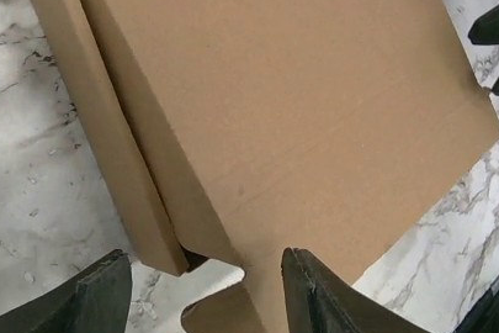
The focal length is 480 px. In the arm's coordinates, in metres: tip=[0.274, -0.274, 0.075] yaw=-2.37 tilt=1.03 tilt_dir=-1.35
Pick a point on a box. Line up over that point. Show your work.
Box: pixel (276, 93)
Where the gripper would land: (148, 246)
Offset right in the picture ≈ 0.040 m
Offset up in the picture ≈ 0.055 m
Picture right, in the arm's axes = (cos(yaw), sin(yaw)) = (cos(-2.37), sin(-2.37)) = (-0.717, -0.697)
Picture up, in the arm's axes = (-sin(yaw), cos(yaw)) = (0.697, -0.717)
Move = offset right × picture right + offset up × picture up = 0.040 × (-0.717, -0.697) + 0.055 × (0.697, -0.717) = (0.010, -0.067) m
Target = tip + move = (0.274, -0.274) + (0.010, -0.067) = (0.284, -0.341) m
Length of the move = √(0.010² + (-0.067)²) = 0.068 m
Lined up before the move (within 0.02 m)? 0.068 ≥ 0.02, so no
